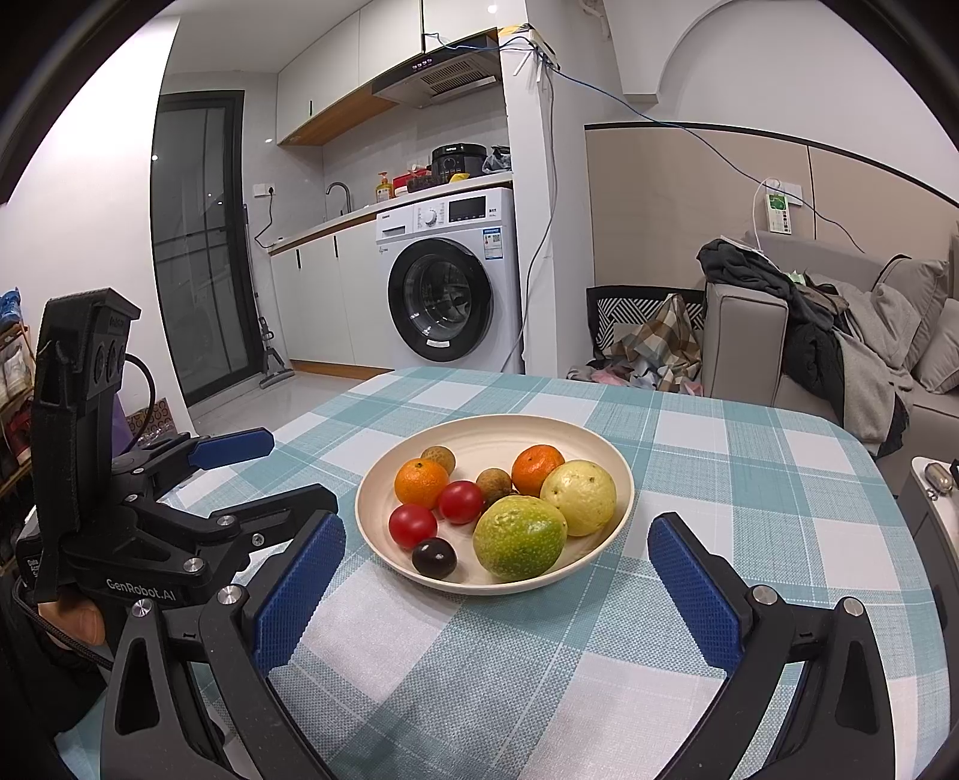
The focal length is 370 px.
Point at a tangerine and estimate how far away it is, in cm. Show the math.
Location: (421, 480)
Edges: (395, 477), (443, 487)
Span in the image = sqrt((443 - 395)^2 + (487 - 477)^2) = 49 px
Physical span: about 3.5 cm
Depth = focal length * physical span / span in the image = 370 * 3.5 / 49 = 26.4 cm
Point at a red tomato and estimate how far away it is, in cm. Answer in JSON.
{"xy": [411, 524], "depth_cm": 21.6}
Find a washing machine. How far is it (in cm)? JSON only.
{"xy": [448, 253], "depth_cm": 119.4}
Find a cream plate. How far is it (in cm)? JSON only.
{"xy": [491, 440], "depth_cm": 33.8}
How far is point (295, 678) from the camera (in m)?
0.139
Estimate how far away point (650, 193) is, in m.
1.250
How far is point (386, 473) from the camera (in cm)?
28.8
